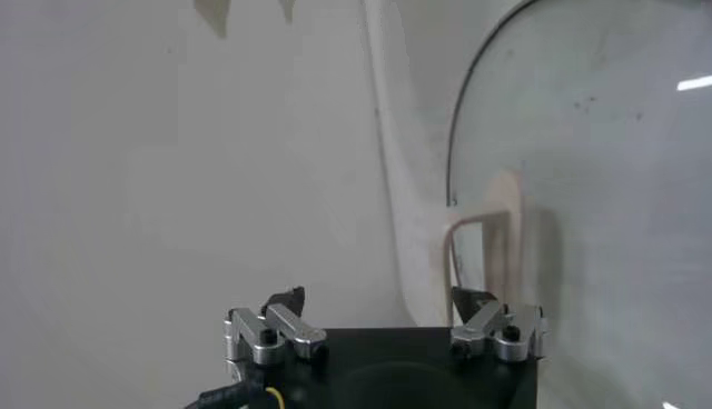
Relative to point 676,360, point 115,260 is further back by 429 millimetres.
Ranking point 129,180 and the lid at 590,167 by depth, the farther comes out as point 129,180.
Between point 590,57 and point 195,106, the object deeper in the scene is point 195,106.
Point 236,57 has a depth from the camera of 571 millimetres.
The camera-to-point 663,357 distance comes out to 150 millimetres.
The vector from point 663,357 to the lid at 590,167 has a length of 86 millimetres.
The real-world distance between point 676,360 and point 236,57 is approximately 611 millimetres.
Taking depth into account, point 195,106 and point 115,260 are 276 millimetres apart.
